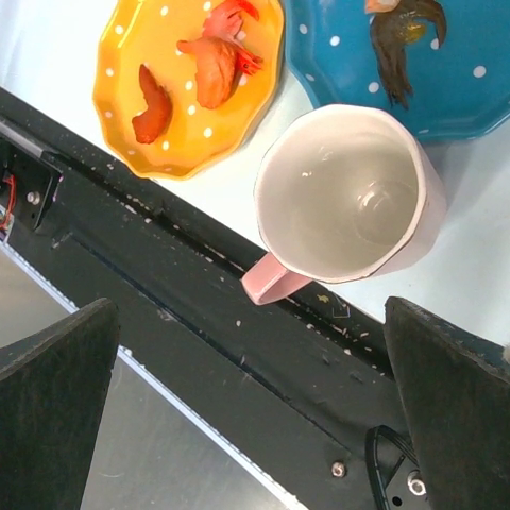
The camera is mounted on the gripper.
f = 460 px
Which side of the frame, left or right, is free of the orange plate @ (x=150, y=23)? right
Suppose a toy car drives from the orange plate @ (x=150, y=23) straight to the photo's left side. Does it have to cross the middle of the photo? no
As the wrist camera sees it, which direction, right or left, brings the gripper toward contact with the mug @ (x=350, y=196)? right
